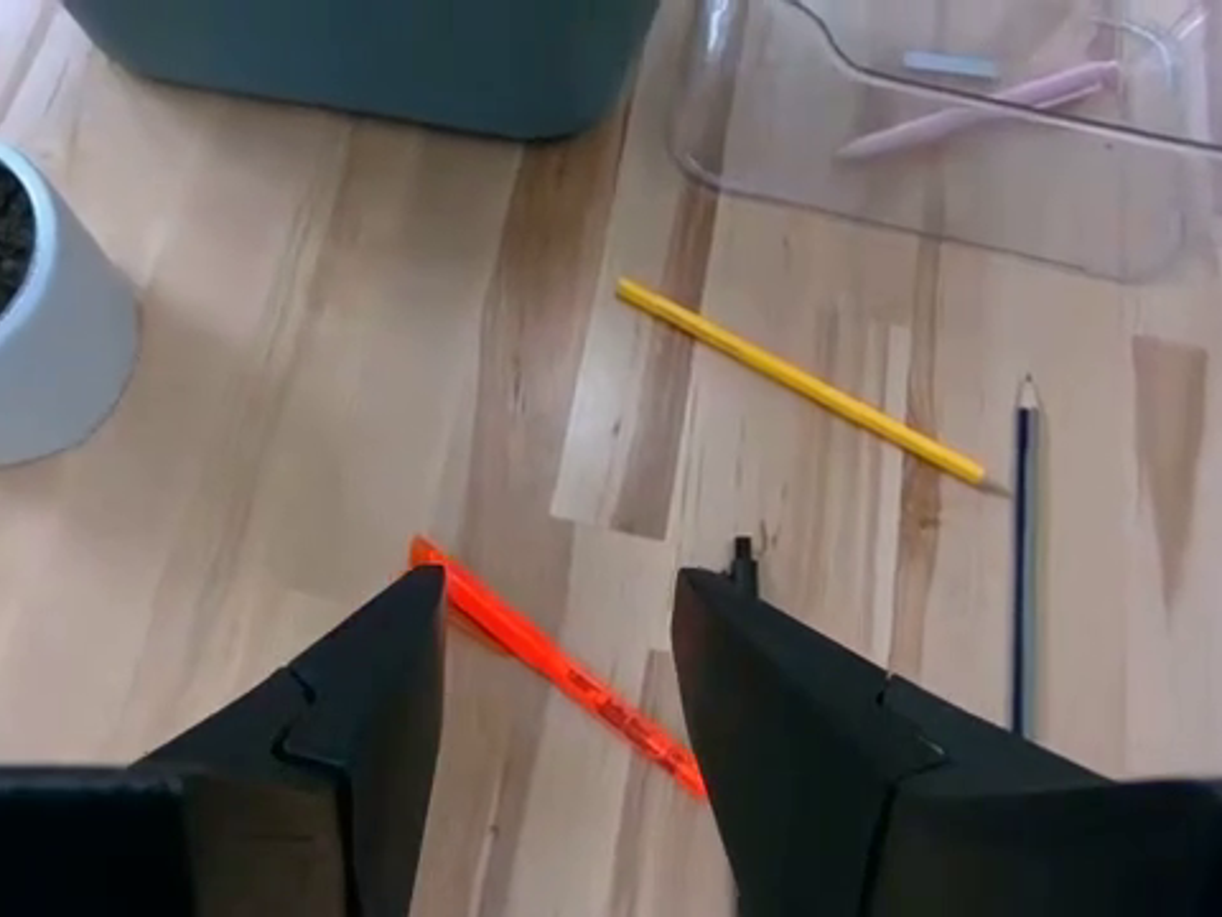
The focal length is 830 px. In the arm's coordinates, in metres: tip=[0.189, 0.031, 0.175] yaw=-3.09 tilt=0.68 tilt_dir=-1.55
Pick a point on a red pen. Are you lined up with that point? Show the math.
Red pen: pixel (558, 668)
Where the gripper would land, going straight down: (515, 699)
Offset right in the picture: about 0.016 m
Offset up in the picture: about 0.011 m
Picture right, in the arm's axes = (cos(yaw), sin(yaw)) = (cos(-3.09), sin(-3.09)) = (-0.999, -0.052)
Picture up, in the arm's axes = (-sin(yaw), cos(yaw)) = (0.052, -0.999)
Move = offset right * picture right + offset up * picture up = 0.016 * (-0.999, -0.052) + 0.011 * (0.052, -0.999) = (-0.015, -0.012) m
New position = tip + move = (0.189, 0.031) + (-0.015, -0.012) = (0.174, 0.019) m
Length of the move = sqrt((-0.015)^2 + (-0.012)^2) = 0.019 m
Lined up (within 0.02 m)? 0.019 < 0.02, so yes
